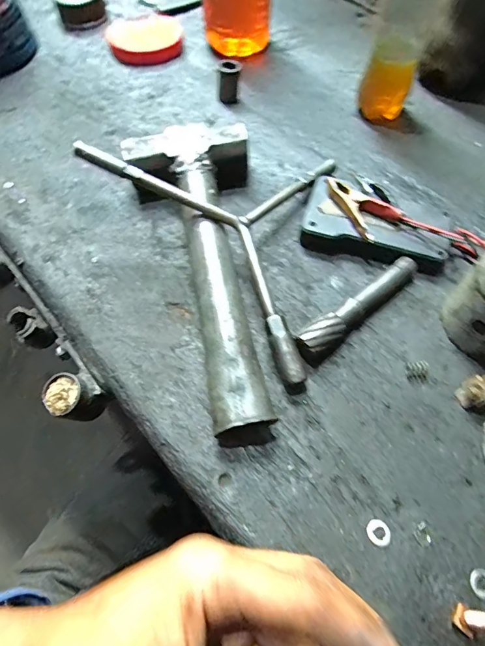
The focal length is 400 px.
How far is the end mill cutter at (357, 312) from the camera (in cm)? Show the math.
Edges: (301, 356), (409, 257)
True span across the line of sight: about 11.0 cm
Span in pixels = sqrt((409 - 301)^2 + (356 - 257)^2) = 147 px
Depth = focal length * true span / span in pixels = 400 * 11.0 / 147 = 29.9 cm
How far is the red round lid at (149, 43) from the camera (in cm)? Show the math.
Edges: (107, 45), (184, 35)
True span across the line of sight: about 9.3 cm
Span in pixels = sqrt((184 - 107)^2 + (45 - 35)^2) = 78 px
Depth = focal length * true span / span in pixels = 400 * 9.3 / 78 = 47.7 cm
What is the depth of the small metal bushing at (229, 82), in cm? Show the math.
Edges: (230, 60), (225, 105)
True span across the line of sight: about 4.8 cm
Span in pixels = sqrt((230 - 225)^2 + (105 - 60)^2) = 45 px
Depth = focal length * true span / span in pixels = 400 * 4.8 / 45 = 42.7 cm
